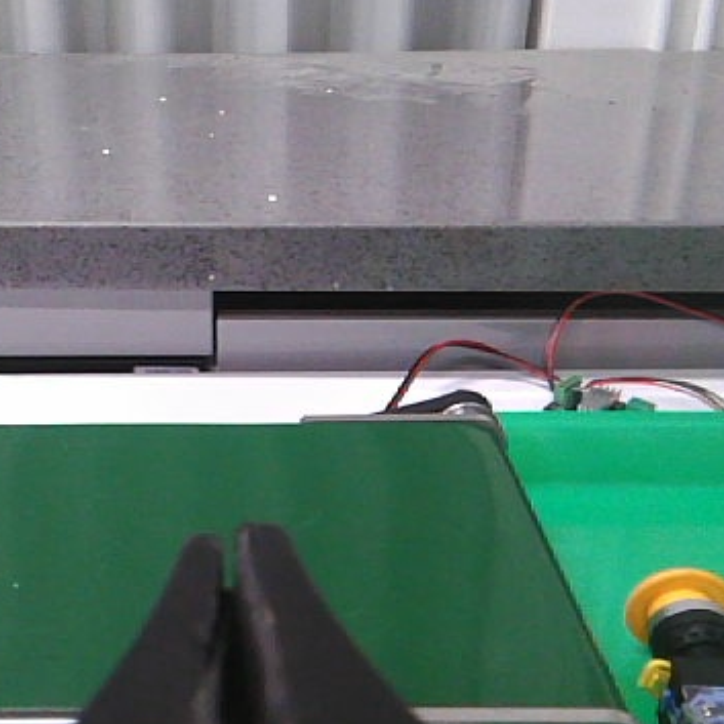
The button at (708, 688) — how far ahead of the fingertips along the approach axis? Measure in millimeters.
165
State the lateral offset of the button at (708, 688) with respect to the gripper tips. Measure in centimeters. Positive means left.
-14.8
